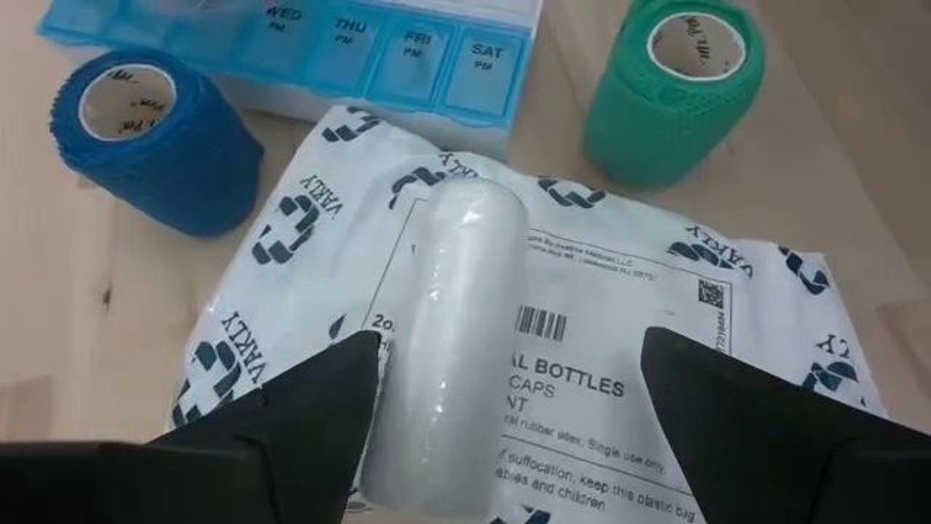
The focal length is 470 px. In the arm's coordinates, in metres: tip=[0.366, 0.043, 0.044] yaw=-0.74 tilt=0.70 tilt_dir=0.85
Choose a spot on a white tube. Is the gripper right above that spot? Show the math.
White tube: pixel (442, 335)
Going straight down, the gripper lands at: (512, 345)
Gap right in the picture: about -0.016 m
Gap up in the picture: about -0.001 m
Picture right, in the arm's axes = (cos(yaw), sin(yaw)) = (cos(-0.74), sin(-0.74)) = (0.738, -0.674)
Picture up, in the arm's axes = (-sin(yaw), cos(yaw)) = (0.674, 0.738)
Move = gap right * picture right + gap up * picture up = -0.016 * (0.738, -0.674) + (-0.001) * (0.674, 0.738) = (-0.012, 0.010) m
Goal = tip + move = (0.366, 0.043) + (-0.012, 0.010) = (0.354, 0.053) m
Distance to move = sqrt((-0.012)^2 + 0.010^2) = 0.016 m
Lined up (within 0.02 m)? 0.016 < 0.02, so yes
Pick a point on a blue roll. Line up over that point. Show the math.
Blue roll: pixel (146, 139)
Going straight down, the gripper lands at: (512, 345)
Gap right in the picture: about -0.106 m
Gap up in the picture: about 0.061 m
Picture right, in the arm's axes = (cos(yaw), sin(yaw)) = (cos(-0.74), sin(-0.74)) = (0.738, -0.674)
Picture up, in the arm's axes = (-sin(yaw), cos(yaw)) = (0.674, 0.738)
Move = gap right * picture right + gap up * picture up = -0.106 * (0.738, -0.674) + 0.061 * (0.674, 0.738) = (-0.037, 0.116) m
Goal = tip + move = (0.366, 0.043) + (-0.037, 0.116) = (0.329, 0.159) m
Distance to move = sqrt((-0.037)^2 + 0.116^2) = 0.122 m
Lined up before the move (within 0.02 m)? 0.122 >= 0.02, so no
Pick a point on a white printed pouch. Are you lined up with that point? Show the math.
White printed pouch: pixel (584, 363)
Going straight down, the gripper lands at: (512, 345)
Gap right in the picture: about 0.019 m
Gap up in the picture: about -0.003 m
Picture right, in the arm's axes = (cos(yaw), sin(yaw)) = (cos(-0.74), sin(-0.74)) = (0.738, -0.674)
Picture up, in the arm's axes = (-sin(yaw), cos(yaw)) = (0.674, 0.738)
Move = gap right * picture right + gap up * picture up = 0.019 * (0.738, -0.674) + (-0.003) * (0.674, 0.738) = (0.012, -0.015) m
Goal = tip + move = (0.366, 0.043) + (0.012, -0.015) = (0.378, 0.028) m
Distance to move = sqrt(0.012^2 + (-0.015)^2) = 0.019 m
Lined up (within 0.02 m)? 0.019 < 0.02, so yes
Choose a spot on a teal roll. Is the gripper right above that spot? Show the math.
Teal roll: pixel (677, 88)
Going straight down, the gripper lands at: (512, 345)
Gap right in the picture: about 0.052 m
Gap up in the picture: about 0.077 m
Picture right, in the arm's axes = (cos(yaw), sin(yaw)) = (cos(-0.74), sin(-0.74)) = (0.738, -0.674)
Picture up, in the arm's axes = (-sin(yaw), cos(yaw)) = (0.674, 0.738)
Move = gap right * picture right + gap up * picture up = 0.052 * (0.738, -0.674) + 0.077 * (0.674, 0.738) = (0.090, 0.022) m
Goal = tip + move = (0.366, 0.043) + (0.090, 0.022) = (0.456, 0.065) m
Distance to move = sqrt(0.090^2 + 0.022^2) = 0.093 m
Lined up (within 0.02 m)? 0.093 >= 0.02, so no
